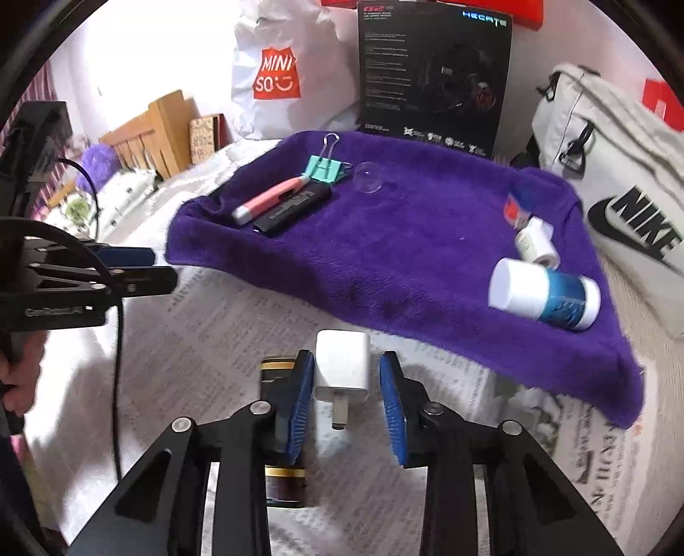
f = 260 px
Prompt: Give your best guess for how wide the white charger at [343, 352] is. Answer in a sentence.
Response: To fit around the white charger at [343, 352], the fingers should spread 2.2cm.

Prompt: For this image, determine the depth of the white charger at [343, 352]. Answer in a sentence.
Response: The camera is separated from the white charger at [343, 352] by 10.8cm.

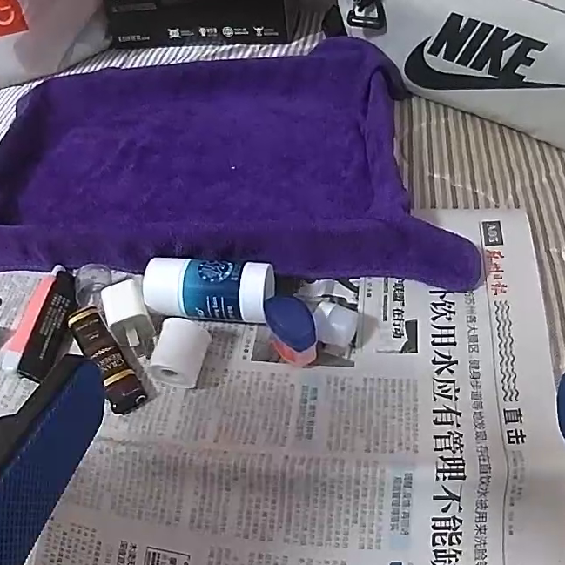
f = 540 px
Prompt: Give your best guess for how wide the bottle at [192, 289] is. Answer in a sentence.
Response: To fit around the bottle at [192, 289], the fingers should spread 3.4cm.

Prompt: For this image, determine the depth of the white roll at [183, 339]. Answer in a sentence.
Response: The camera is separated from the white roll at [183, 339] by 28.4cm.

